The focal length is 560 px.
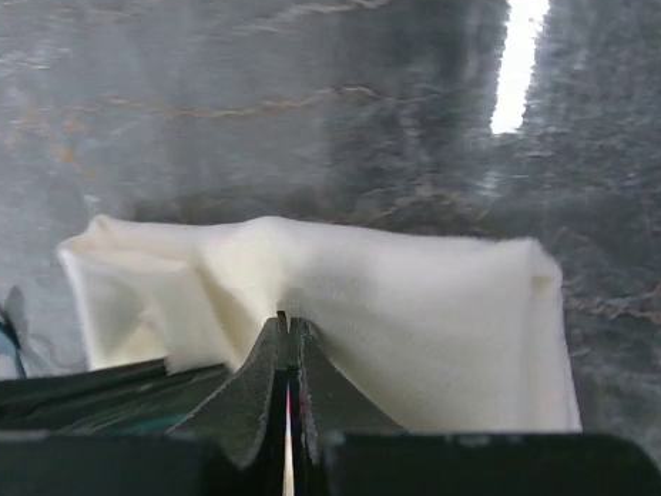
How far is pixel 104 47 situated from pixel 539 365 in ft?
0.48

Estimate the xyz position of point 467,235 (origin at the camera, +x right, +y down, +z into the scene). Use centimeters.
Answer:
(2.7, -0.2, 11.3)

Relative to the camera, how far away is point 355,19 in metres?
0.11

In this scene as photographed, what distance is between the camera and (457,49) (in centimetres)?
10.0

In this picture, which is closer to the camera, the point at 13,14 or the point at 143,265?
the point at 143,265

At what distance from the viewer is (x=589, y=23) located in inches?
3.40

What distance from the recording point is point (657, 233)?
0.09m

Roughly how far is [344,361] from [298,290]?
0.02 m

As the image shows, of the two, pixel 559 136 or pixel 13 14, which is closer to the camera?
pixel 559 136

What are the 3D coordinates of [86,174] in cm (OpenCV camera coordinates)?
(-9.1, -2.7, 20.3)

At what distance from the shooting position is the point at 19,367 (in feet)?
1.16

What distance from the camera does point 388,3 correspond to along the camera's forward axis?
10.5 centimetres

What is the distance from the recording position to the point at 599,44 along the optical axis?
0.284 ft

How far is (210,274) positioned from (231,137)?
0.04 meters

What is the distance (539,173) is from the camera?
3.92 inches

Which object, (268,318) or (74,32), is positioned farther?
(74,32)

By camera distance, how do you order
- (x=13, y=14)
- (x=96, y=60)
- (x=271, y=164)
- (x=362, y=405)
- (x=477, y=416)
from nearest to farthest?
1. (x=362, y=405)
2. (x=477, y=416)
3. (x=271, y=164)
4. (x=96, y=60)
5. (x=13, y=14)

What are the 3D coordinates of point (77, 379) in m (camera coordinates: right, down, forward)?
(-0.065, 0.034, 0.138)

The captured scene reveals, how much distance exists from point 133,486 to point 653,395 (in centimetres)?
10.0

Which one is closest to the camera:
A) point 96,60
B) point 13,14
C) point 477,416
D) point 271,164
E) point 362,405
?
point 362,405

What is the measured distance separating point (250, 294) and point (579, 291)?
0.08 metres

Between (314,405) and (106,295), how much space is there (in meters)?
0.10

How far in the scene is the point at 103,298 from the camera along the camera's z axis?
16.1 cm
